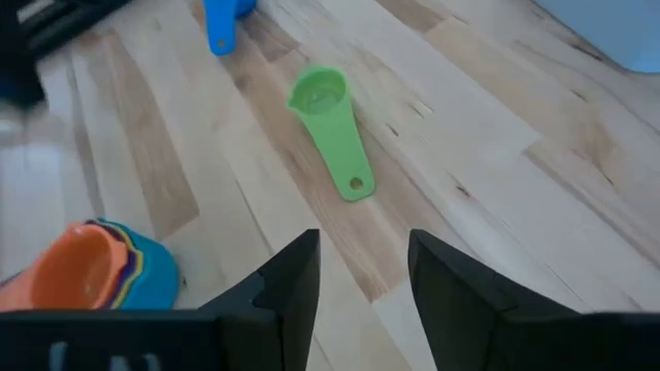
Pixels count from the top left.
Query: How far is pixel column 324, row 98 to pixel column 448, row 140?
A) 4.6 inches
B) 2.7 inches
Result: A
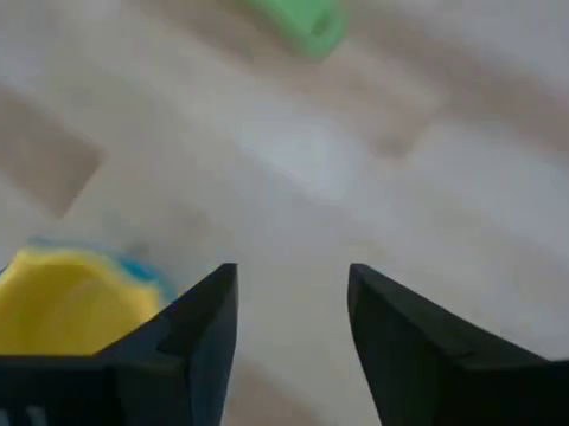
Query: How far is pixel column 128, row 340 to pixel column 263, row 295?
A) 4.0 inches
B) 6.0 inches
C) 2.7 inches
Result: B
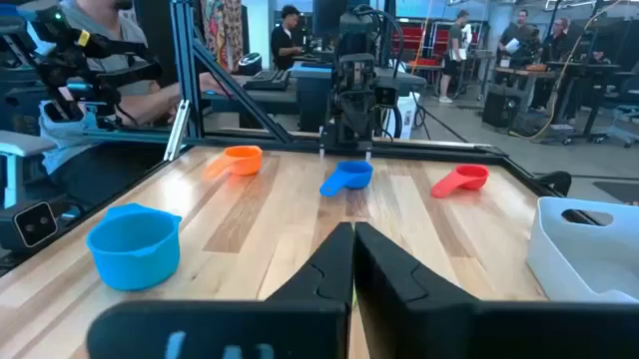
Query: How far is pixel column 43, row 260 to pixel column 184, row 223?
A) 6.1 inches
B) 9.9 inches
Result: A
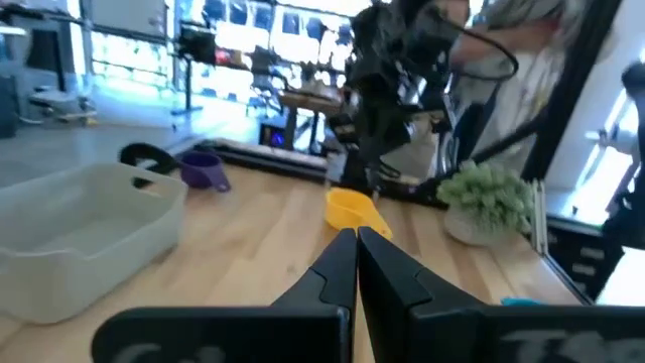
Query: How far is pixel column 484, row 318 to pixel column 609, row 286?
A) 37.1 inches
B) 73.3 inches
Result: A
